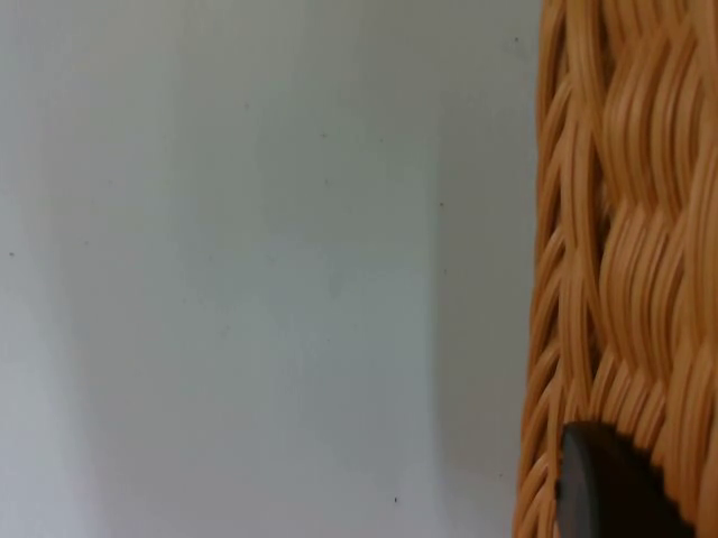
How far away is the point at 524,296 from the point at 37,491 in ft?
0.61

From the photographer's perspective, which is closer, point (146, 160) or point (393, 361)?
point (146, 160)

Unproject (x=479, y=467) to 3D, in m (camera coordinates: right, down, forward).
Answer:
(0.048, 0.077, 0.283)

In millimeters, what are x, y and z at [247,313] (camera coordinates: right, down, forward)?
(-38, 10, 224)

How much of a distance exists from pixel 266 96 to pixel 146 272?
6.5 centimetres

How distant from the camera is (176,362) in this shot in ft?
0.71

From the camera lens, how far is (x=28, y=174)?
0.617 feet

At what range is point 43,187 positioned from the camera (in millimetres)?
190

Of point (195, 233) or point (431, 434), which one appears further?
point (431, 434)

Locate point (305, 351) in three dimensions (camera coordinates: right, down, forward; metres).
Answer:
(-0.020, 0.024, 0.235)

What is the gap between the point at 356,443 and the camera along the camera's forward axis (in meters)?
0.25

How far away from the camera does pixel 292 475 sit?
0.24 metres

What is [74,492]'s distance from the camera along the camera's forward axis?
20.8cm

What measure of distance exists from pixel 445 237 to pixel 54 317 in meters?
0.13

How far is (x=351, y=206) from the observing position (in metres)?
0.23

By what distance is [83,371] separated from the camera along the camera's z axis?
0.667 feet

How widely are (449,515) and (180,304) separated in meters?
0.14

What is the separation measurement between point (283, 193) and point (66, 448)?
101mm

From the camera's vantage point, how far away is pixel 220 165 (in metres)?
0.21

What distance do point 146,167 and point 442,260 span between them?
11.0 cm
